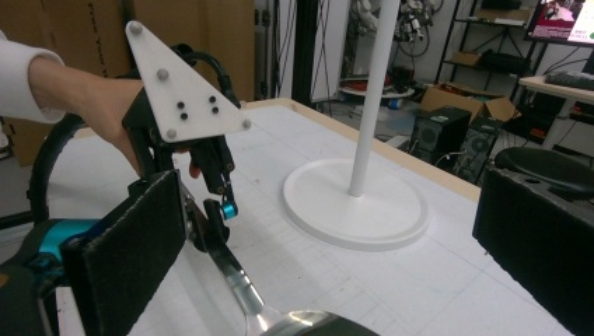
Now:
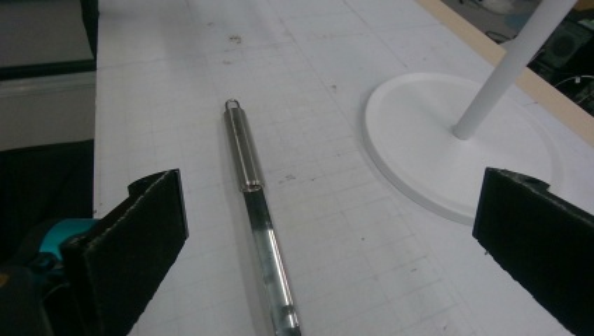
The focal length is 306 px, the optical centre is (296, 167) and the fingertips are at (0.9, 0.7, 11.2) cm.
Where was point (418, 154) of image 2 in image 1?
[327, 212]
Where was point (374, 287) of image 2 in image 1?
[315, 308]
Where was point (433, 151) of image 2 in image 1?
[338, 208]
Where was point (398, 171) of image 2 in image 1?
[315, 225]
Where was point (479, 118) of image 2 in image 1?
[361, 178]
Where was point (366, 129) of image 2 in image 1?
[286, 203]
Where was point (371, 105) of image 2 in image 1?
[287, 186]
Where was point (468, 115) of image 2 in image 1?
[354, 180]
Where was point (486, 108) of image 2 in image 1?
[362, 171]
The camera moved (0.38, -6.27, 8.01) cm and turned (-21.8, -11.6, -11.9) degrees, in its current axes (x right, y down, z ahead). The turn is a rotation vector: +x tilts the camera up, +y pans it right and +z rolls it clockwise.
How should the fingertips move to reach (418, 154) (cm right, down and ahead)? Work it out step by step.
In image 1: (327, 212)
Lens distortion: small
Corrected for the turn = (327, 212) rotated by (21.8, 11.6, 11.9) degrees = (395, 106)
Disparity in y = 106 − 154 = -48 px
Pixels from centre = 106 − 167 = -61 px
Depth = (focal length × move down − pixels from centre × move ahead) / disparity = (306 × (-6.27) − (-61) × 8.01) / (-48) = (-1918.62 − (-488.61)) / (-48) = -1430.01 / (-48) = 29.8 cm
Right of the camera = (x − centre x) × depth / focal length = (418 − 296) × 29.8 / 306 = 11.9 cm
Down from the camera = (y − centre y) × depth / focal length = (154 − 167) × 29.8 / 306 = -1.3 cm
Offset = (right, down, depth) − fingertips = (11.9, -1.3, 29.8) − (0.9, 0.7, 11.2) = (11.0, -2.0, 18.6) cm
Would closing now pinch that exact spot? no
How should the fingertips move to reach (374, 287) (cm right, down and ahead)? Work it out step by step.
In image 1: (315, 308)
Lens distortion: small
Corrected for the turn = (315, 308) rotated by (21.8, 11.6, 11.9) degrees = (358, 192)
Disparity in y = 192 − 287 = -95 px
Pixels from centre = 192 − 167 = 25 px
Depth = (focal length × move down − pixels from centre × move ahead) / disparity = (306 × (-6.27) − 25 × 8.01) / (-95) = (-1918.62 − 200.25) / (-95) = -2118.87 / (-95) = 22.3 cm
Right of the camera = (x − centre x) × depth / focal length = (374 − 296) × 22.3 / 306 = 5.7 cm
Down from the camera = (y − centre y) × depth / focal length = (287 − 167) × 22.3 / 306 = 8.7 cm
Offset = (right, down, depth) − fingertips = (5.7, 8.7, 22.3) − (0.9, 0.7, 11.2) = (4.8, 8.0, 11.1) cm
Would closing now pinch that exact spot? no
